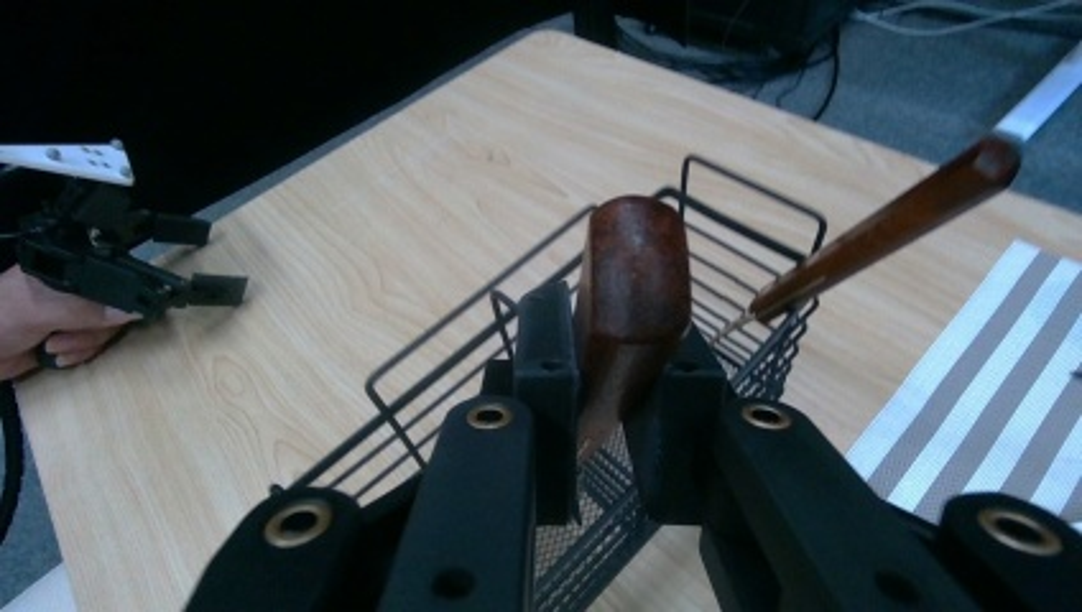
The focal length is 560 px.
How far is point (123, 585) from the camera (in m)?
0.307
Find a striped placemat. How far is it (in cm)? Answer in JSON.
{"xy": [976, 429], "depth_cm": 29.0}
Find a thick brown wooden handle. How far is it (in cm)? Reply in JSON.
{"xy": [978, 172], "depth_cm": 12.9}
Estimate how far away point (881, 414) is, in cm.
30.3
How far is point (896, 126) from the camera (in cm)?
137.9
